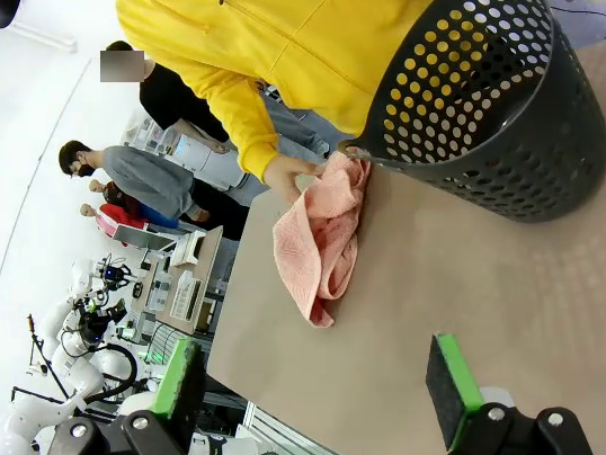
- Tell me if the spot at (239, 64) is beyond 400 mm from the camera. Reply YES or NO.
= YES.
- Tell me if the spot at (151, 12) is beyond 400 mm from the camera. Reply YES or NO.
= YES.
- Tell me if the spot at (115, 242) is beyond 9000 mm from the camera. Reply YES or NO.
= NO.
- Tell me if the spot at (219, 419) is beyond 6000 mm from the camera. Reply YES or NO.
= NO.
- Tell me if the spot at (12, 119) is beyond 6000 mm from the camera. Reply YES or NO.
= NO.
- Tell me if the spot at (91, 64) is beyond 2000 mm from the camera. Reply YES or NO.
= YES.
